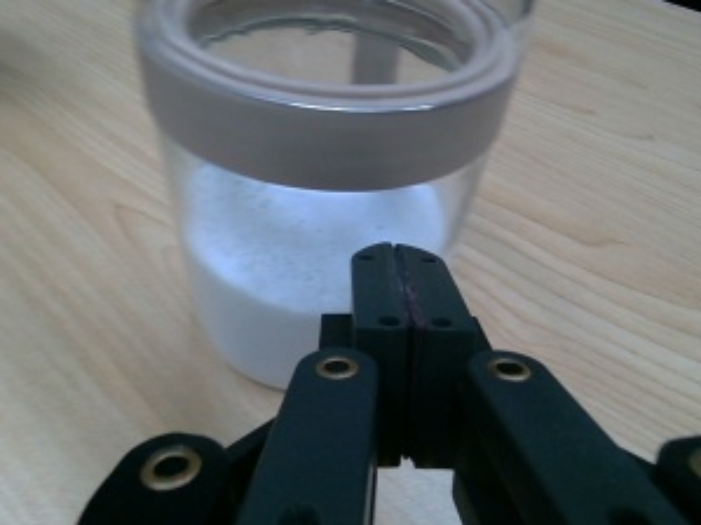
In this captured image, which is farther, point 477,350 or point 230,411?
point 230,411

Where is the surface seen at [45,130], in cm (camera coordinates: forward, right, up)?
(22.3, -13.3, 5.8)

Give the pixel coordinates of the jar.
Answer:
(324, 223)

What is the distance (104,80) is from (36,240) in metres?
0.115

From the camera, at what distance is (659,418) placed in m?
0.150

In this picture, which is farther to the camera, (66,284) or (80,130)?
(80,130)

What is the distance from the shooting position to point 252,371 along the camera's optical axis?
0.144 metres

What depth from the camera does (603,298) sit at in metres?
0.182

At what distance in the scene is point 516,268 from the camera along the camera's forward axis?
189mm

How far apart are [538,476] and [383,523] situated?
83 mm

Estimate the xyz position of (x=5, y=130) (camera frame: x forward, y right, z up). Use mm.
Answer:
(220, -149, 57)

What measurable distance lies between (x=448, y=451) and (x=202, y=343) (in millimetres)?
96

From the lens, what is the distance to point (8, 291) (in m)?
0.162

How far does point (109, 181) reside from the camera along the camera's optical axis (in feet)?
0.666

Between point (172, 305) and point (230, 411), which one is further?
point (172, 305)

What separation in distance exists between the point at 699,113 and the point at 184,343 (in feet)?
0.994

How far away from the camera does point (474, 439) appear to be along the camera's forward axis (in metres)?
0.072

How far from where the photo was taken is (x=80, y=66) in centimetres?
26.4
